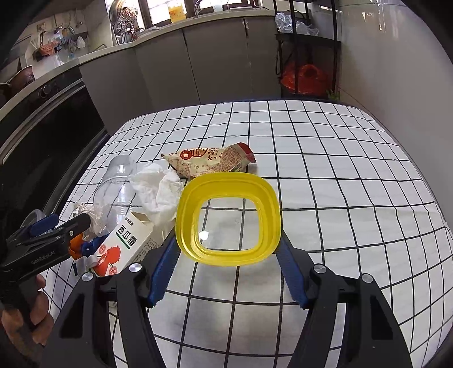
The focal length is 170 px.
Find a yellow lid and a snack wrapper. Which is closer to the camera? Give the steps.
Yellow lid: at (206, 187), depth ≈ 13.8 cm
Snack wrapper: at (194, 162), depth ≈ 22.5 cm
Compare the depths: 13.8 < 22.5
Closer: yellow lid
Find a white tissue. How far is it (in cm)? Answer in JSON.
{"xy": [155, 179], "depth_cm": 16.7}
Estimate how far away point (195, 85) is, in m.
0.956
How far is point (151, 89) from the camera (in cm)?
97.8
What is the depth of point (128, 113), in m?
0.829
